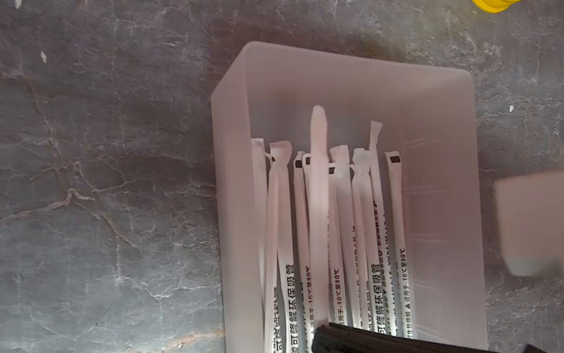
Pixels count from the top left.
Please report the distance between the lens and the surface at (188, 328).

7.2 in from the camera.

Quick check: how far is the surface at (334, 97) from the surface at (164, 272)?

6.6 in or so.

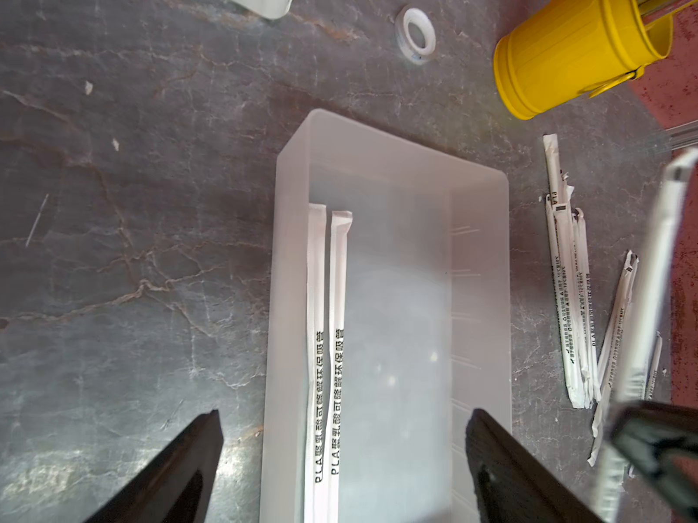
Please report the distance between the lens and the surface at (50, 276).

5.6 in from the camera.

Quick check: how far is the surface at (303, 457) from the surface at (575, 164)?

19.2 in or so.

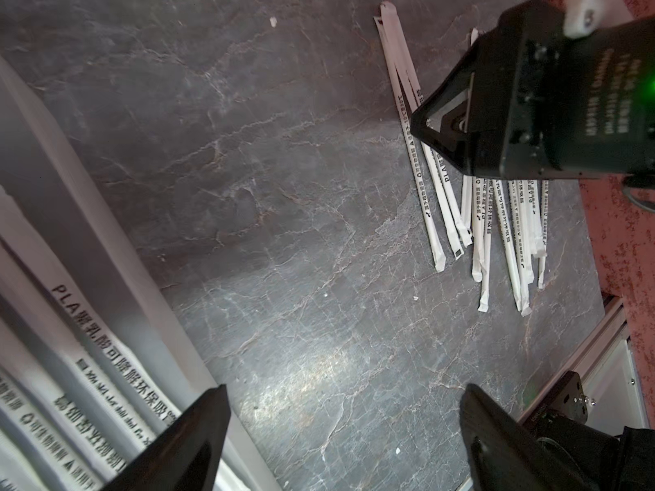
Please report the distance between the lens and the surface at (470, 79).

6.1 in from the camera.

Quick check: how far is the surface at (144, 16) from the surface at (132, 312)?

6.7 in or so.

